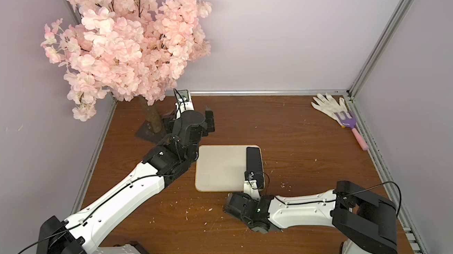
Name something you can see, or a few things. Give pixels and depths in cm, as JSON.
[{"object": "pink cherry blossom tree", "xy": [124, 33], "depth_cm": 55.8}, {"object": "white work glove", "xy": [326, 105], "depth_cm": 117.9}, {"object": "purple pink garden rake", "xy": [350, 121], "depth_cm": 111.1}]
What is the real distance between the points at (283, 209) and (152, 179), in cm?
30.6
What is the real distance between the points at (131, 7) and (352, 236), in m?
0.804
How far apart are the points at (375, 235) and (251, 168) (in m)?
0.544
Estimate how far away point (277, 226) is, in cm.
61.0
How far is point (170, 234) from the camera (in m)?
0.831
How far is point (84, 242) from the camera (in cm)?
40.6
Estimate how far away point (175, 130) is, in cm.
55.1
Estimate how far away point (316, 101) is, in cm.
119.8
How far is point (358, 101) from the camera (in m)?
1.239
